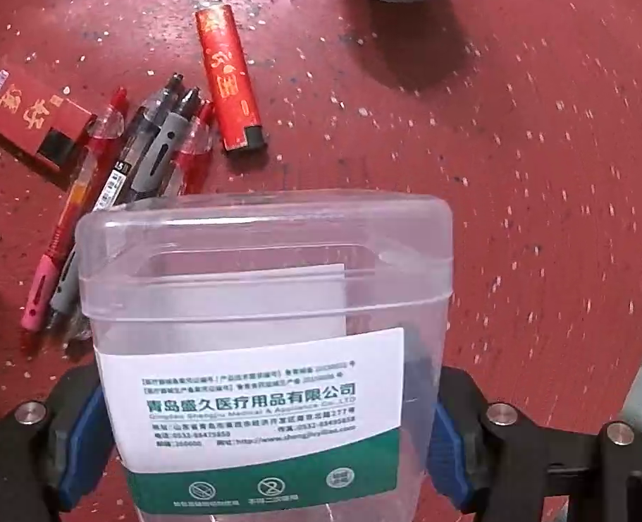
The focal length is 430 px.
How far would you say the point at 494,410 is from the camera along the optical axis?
0.081m

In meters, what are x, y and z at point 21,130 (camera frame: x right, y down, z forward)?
(-0.143, -0.060, 0.166)

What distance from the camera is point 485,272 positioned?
0.218 m

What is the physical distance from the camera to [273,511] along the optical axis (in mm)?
79

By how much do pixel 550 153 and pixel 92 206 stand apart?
0.808 ft

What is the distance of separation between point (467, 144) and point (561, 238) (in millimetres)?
80

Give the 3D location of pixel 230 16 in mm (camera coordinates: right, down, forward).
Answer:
(-42, -117, 182)

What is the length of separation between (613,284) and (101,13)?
34.0cm

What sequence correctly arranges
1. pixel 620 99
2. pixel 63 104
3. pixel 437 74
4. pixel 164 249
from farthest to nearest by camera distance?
pixel 620 99
pixel 437 74
pixel 63 104
pixel 164 249

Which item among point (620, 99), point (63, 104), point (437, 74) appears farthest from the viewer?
point (620, 99)

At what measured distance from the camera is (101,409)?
0.080 meters

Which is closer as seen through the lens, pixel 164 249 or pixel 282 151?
pixel 164 249

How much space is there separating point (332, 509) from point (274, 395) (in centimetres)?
3.4

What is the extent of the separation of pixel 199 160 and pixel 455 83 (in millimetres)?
139

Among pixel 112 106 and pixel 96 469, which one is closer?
pixel 96 469

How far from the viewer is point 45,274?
0.174 metres

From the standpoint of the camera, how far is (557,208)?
22.3cm

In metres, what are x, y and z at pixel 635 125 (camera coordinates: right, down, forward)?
(0.222, -0.084, 0.232)

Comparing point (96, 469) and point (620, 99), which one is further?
point (620, 99)

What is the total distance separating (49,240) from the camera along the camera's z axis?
18.2 cm

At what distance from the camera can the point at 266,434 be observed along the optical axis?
0.072 metres

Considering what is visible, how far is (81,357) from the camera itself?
0.617 feet

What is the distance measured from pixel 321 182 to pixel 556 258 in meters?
0.143
